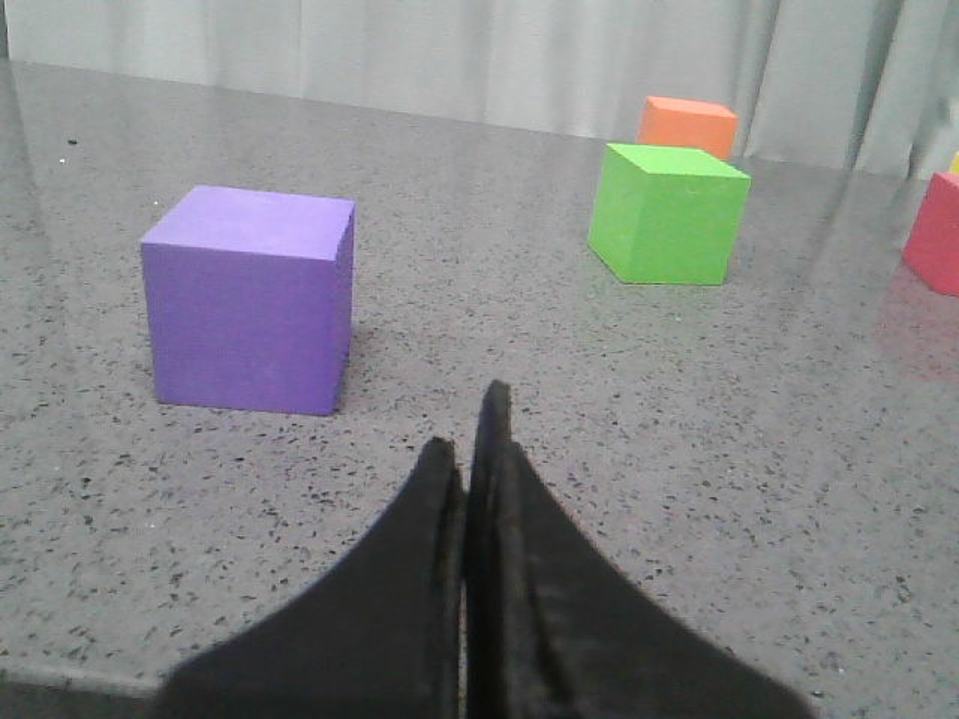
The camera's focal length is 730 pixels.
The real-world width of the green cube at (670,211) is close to 81 millimetres.
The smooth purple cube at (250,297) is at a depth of 237 millimetres.
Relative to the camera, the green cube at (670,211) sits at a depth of 387 millimetres.
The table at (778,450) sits 273 millimetres from the camera.
